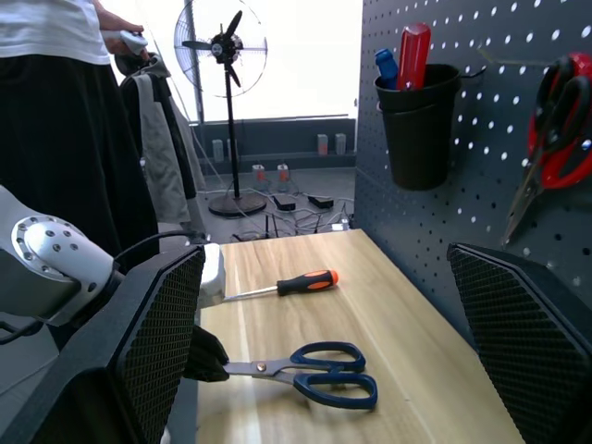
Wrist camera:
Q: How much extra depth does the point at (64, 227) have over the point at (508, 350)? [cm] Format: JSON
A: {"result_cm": 19.0}
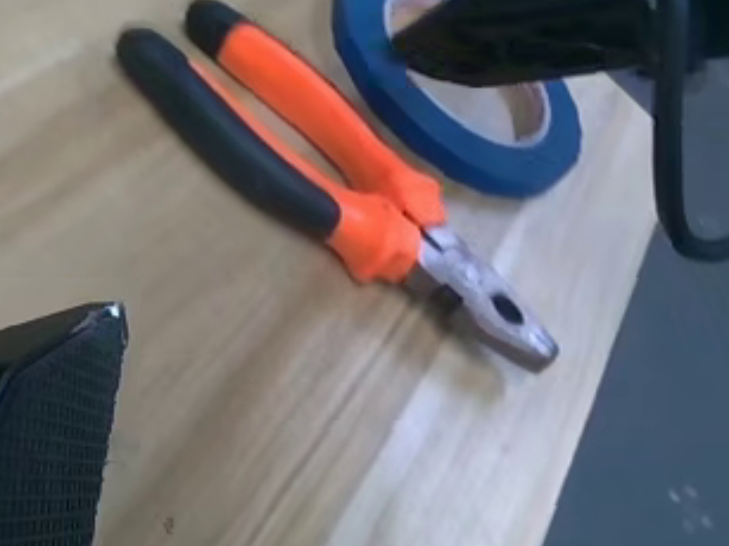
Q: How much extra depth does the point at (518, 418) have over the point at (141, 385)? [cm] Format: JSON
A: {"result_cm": 6.2}
